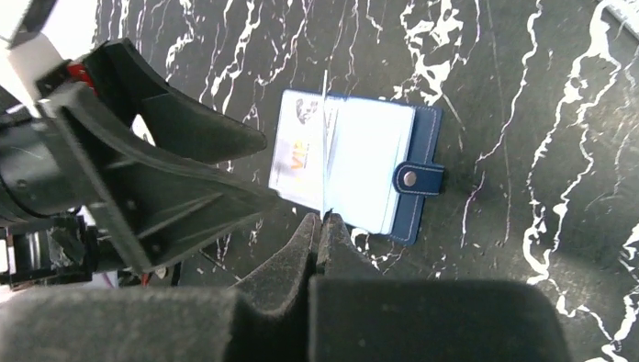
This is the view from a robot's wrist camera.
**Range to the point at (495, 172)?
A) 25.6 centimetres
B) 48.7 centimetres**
A

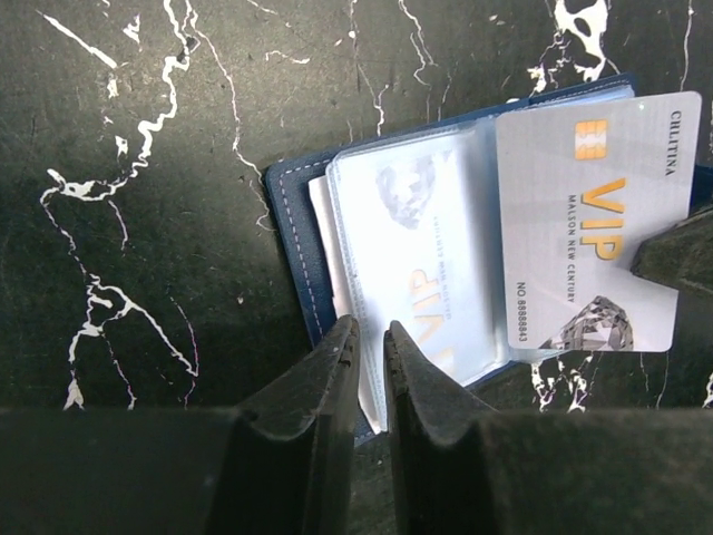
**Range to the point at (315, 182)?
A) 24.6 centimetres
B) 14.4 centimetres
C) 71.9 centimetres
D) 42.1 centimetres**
B

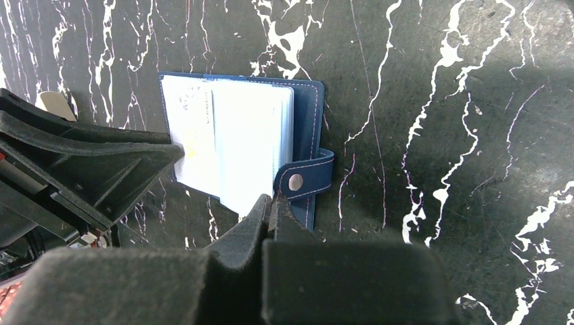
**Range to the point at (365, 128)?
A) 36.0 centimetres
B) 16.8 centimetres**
B

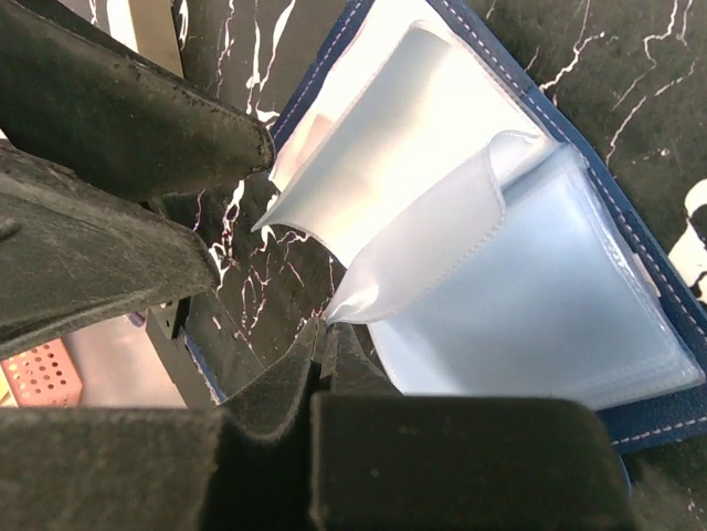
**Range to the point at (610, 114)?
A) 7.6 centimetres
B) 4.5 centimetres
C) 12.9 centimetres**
C

